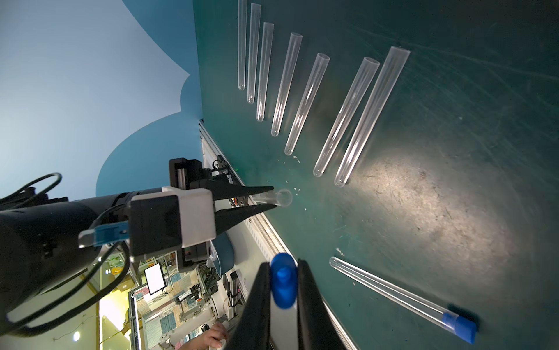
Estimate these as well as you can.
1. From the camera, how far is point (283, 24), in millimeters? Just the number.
271
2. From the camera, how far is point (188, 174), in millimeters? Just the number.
195
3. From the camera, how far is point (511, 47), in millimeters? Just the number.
119
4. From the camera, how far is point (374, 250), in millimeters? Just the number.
235
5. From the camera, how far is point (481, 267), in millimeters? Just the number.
156
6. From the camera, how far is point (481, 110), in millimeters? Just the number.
136
